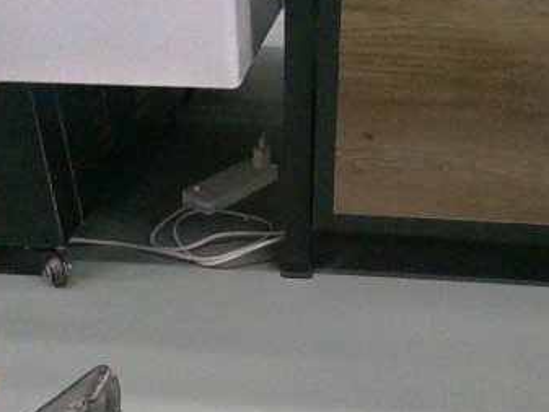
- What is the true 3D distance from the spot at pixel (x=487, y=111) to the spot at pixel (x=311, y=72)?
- 25.9 cm.
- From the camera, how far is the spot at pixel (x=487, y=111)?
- 93.2 cm.
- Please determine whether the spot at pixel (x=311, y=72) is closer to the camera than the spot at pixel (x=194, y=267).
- Yes.
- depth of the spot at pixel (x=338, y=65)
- 92.7 cm.
